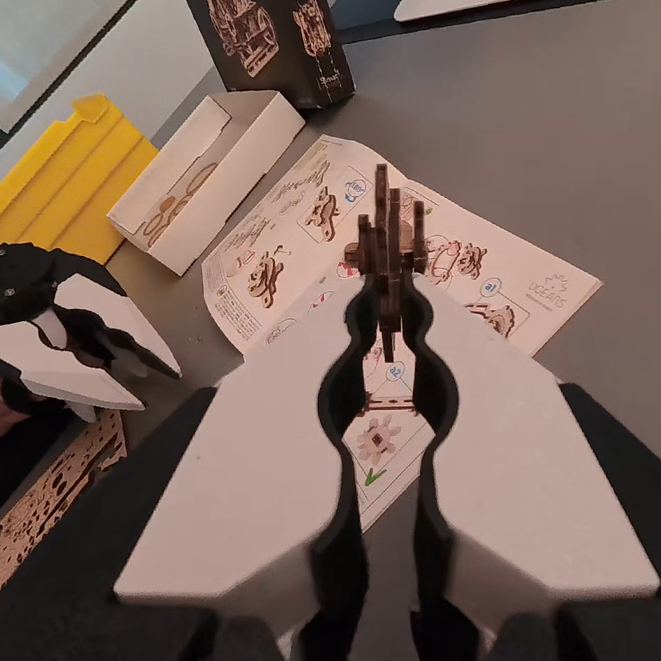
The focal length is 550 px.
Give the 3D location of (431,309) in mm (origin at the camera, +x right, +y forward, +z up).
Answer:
(23, 116, 4)

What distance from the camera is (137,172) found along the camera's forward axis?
61.3cm

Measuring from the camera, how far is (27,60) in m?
2.658

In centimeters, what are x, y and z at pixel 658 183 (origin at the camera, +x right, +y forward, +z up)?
(12.8, 20.0, 5.7)

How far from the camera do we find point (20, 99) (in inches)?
105.88

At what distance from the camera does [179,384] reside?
0.371 meters

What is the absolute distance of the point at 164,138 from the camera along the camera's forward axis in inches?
30.78

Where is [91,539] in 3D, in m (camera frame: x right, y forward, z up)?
(-0.029, 0.074, -0.026)

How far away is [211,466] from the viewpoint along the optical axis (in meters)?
0.083

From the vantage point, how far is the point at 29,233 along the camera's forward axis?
0.579m

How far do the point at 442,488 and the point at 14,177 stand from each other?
0.800 m

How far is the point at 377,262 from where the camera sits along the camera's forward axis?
0.143 metres

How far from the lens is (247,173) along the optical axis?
0.464m
